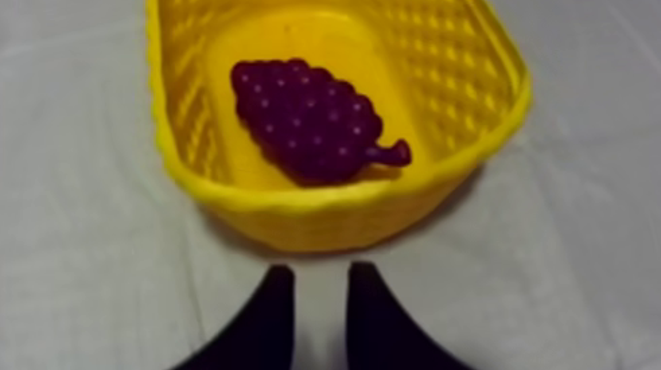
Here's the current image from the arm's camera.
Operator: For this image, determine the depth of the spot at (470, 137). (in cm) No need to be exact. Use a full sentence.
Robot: Looking through the camera, the spot at (470, 137) is about 30 cm away.
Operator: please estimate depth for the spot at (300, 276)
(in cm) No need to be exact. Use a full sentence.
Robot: Along the camera's viewing axis, the spot at (300, 276) is 30 cm out.
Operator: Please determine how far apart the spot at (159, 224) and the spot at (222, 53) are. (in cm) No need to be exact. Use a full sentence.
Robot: From the spot at (159, 224) to the spot at (222, 53) it is 13 cm.
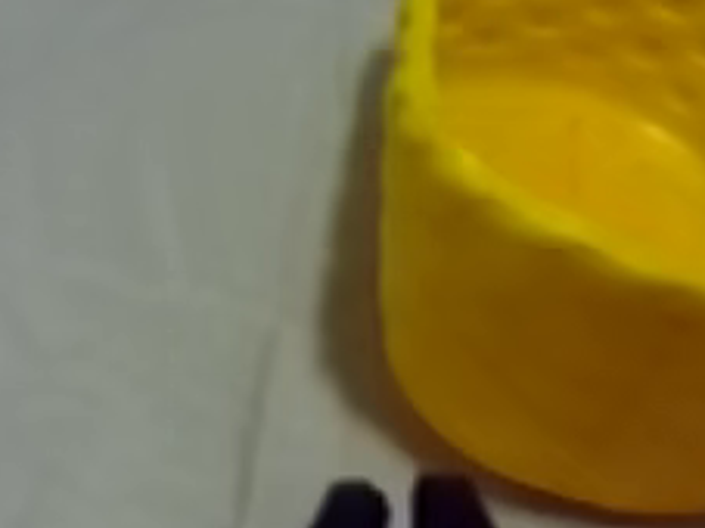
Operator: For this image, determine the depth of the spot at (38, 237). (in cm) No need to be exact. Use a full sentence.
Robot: Looking through the camera, the spot at (38, 237) is about 35 cm away.
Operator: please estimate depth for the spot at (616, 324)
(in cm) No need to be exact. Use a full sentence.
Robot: Along the camera's viewing axis, the spot at (616, 324) is 26 cm out.
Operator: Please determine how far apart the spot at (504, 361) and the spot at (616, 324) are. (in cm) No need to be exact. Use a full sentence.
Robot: From the spot at (504, 361) to the spot at (616, 324) it is 4 cm.
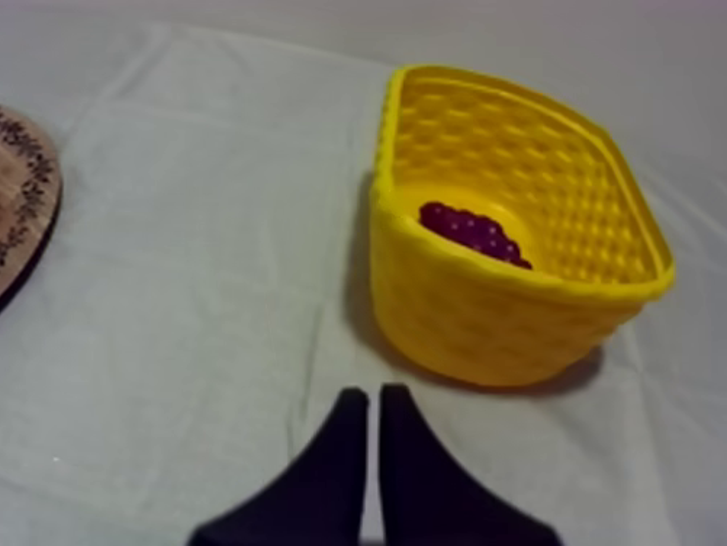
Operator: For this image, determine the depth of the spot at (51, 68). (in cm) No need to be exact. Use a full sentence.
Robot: Looking through the camera, the spot at (51, 68) is about 47 cm away.
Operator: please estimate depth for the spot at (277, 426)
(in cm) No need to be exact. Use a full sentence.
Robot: Along the camera's viewing axis, the spot at (277, 426) is 29 cm out.
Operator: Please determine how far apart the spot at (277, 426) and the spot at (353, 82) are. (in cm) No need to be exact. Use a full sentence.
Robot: From the spot at (277, 426) to the spot at (353, 82) it is 39 cm.
